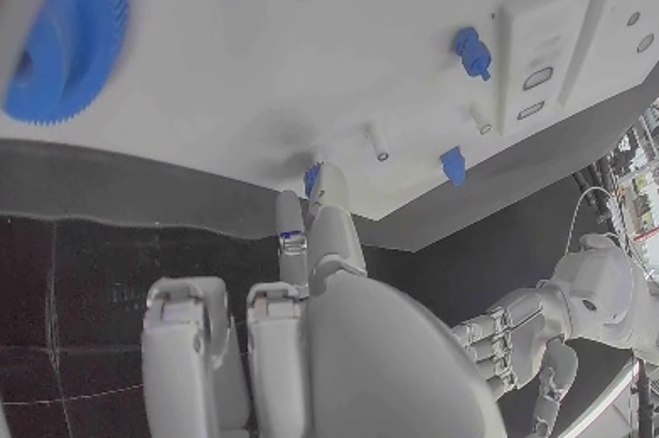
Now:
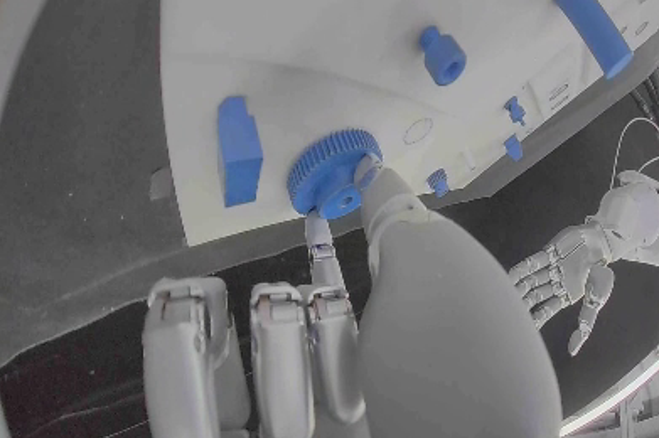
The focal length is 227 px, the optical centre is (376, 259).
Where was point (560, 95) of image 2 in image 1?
[545, 100]
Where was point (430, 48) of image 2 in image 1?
moved
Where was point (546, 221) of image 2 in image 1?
[472, 290]
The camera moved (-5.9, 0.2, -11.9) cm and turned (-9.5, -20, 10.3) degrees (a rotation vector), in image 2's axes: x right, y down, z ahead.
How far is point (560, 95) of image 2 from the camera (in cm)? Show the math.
Match in image 1: (545, 100)
Lens distortion: too large to triangulate
Depth ~ 18.6 cm
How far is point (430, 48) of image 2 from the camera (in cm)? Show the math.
Match in image 1: it moved, so can't triangulate
Depth ~ 6.8 cm
